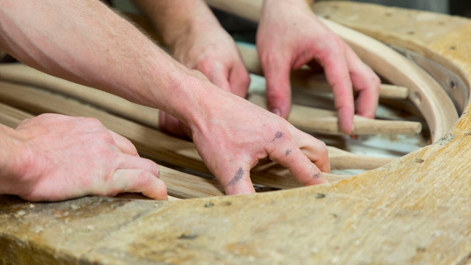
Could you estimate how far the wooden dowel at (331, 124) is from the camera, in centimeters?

84.0 centimeters.

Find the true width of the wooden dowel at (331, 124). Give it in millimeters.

25 millimeters.

